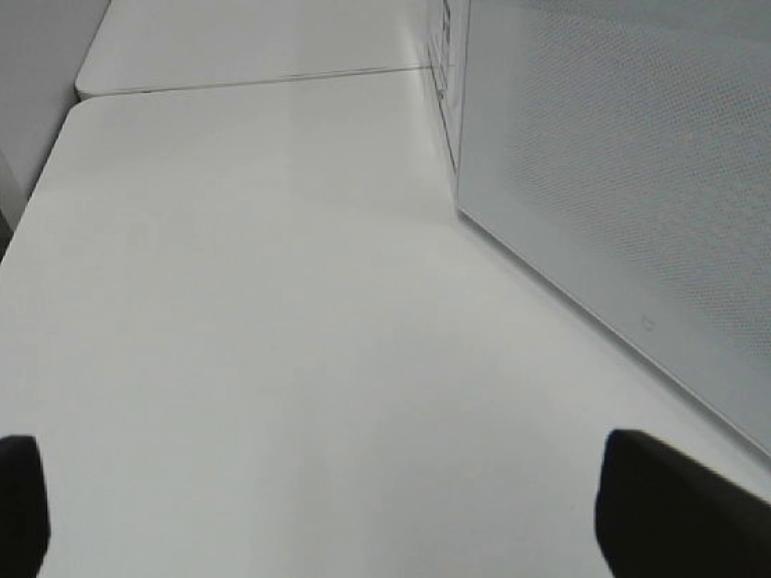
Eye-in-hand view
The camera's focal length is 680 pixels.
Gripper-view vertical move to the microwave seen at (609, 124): up
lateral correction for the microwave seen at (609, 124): right
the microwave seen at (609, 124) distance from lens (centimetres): 36.4
